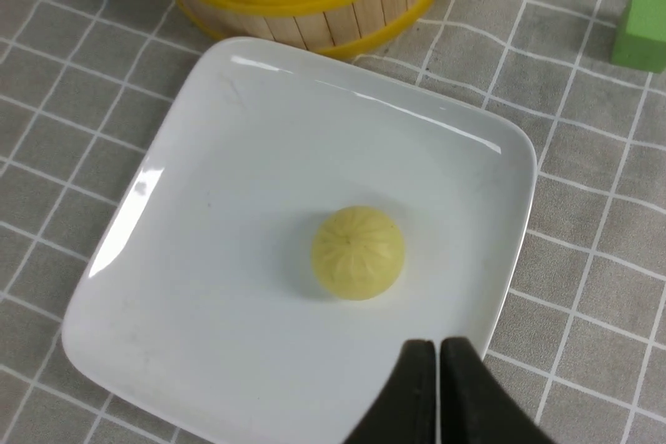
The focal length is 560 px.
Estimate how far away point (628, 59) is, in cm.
38.1
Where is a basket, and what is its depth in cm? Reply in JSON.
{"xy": [339, 29], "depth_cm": 37.3}
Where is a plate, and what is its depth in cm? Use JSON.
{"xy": [209, 333], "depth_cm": 34.7}
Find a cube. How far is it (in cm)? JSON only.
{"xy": [650, 33], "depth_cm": 35.7}
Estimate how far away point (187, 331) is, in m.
0.35
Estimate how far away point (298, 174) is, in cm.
37.1
